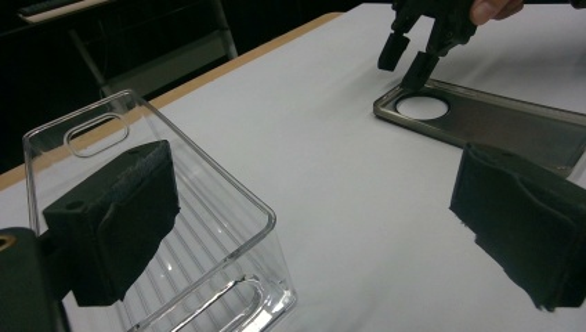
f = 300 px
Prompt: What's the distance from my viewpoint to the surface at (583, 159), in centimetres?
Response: Close to 22.5 centimetres.

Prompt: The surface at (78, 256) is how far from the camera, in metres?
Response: Roughly 0.062 metres from the viewpoint.

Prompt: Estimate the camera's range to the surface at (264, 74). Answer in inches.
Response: It's roughly 18.0 inches from the lens.

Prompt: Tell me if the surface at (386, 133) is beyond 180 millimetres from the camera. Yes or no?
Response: Yes

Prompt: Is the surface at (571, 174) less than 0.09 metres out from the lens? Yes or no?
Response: No

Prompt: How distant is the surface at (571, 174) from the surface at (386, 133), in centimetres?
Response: ~14.0 centimetres

